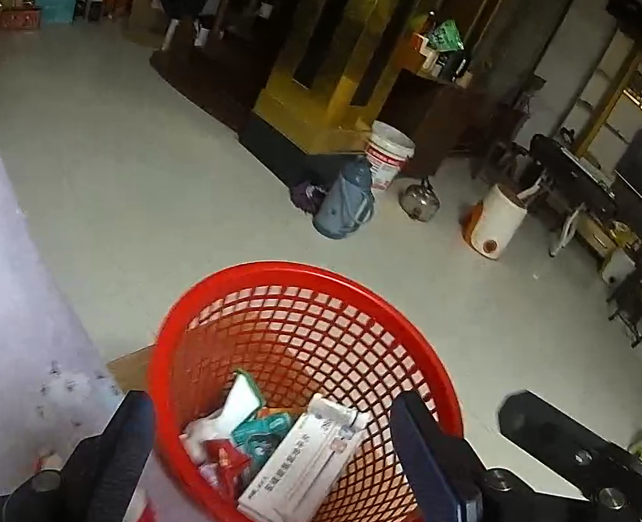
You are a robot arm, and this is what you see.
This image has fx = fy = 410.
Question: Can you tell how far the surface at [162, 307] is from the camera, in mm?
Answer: 1192 mm

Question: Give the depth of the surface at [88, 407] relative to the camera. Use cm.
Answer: 18.4 cm

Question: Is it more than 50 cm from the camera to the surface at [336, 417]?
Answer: no

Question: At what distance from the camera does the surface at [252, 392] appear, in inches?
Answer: 12.8 in

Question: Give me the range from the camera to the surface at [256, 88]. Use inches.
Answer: 90.1 in

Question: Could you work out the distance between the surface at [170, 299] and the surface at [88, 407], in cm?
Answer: 110.3 cm

